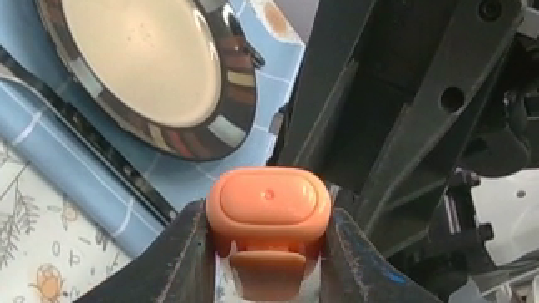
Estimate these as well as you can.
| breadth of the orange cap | 2.1 centimeters |
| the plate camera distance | 50.3 centimeters |
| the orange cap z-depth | 11.7 centimeters |
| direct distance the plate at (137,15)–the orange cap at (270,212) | 41.4 centimeters |
